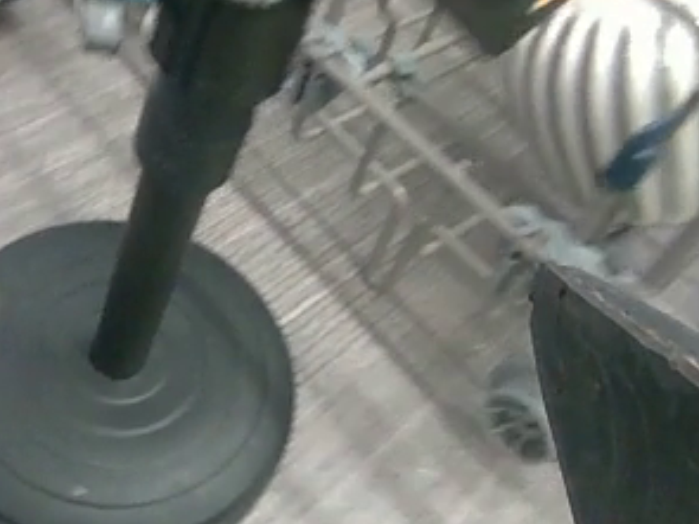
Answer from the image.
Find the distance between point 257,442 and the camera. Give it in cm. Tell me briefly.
The estimated depth of point 257,442 from the camera is 27.4 cm.
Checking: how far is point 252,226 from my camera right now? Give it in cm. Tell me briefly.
In this image, the depth of point 252,226 is roughly 33.7 cm.
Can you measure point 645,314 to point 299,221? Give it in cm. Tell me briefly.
Taking depth into account, point 645,314 and point 299,221 are 23.2 cm apart.
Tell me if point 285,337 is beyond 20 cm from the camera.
Yes
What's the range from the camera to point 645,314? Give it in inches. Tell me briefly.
Measured from the camera, point 645,314 is 4.8 in away.
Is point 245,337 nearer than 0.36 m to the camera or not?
Yes
